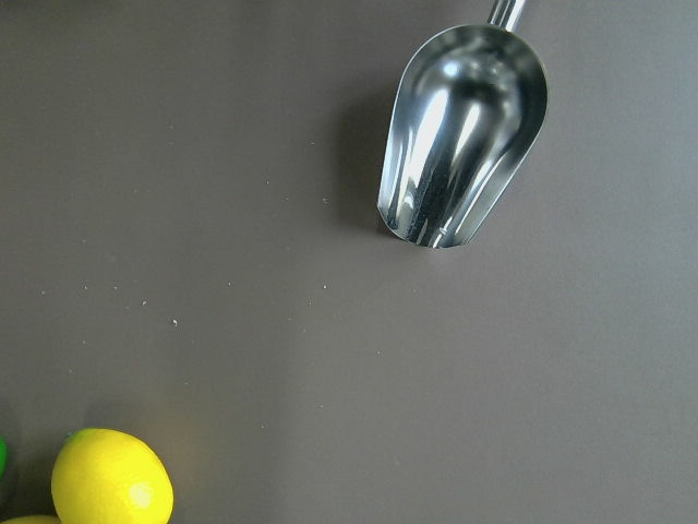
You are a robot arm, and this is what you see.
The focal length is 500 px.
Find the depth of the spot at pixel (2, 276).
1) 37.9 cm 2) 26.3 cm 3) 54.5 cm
1
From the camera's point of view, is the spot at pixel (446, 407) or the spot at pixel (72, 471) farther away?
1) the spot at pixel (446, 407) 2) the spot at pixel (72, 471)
1
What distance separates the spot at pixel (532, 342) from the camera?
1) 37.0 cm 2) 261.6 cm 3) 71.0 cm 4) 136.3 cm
1
